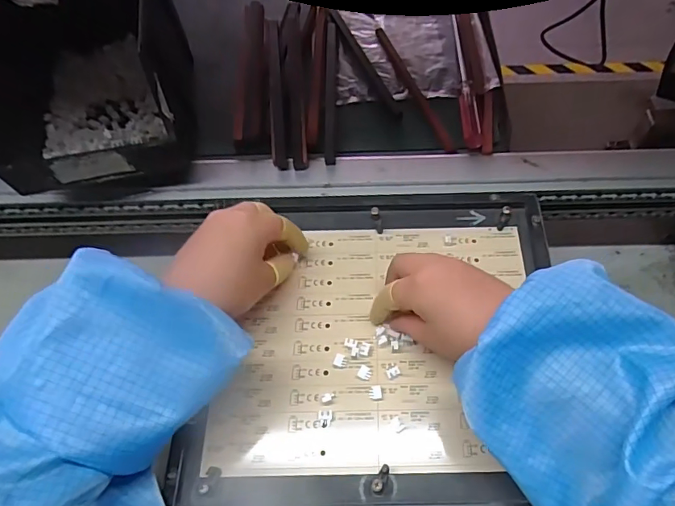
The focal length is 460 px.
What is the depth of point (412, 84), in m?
0.49
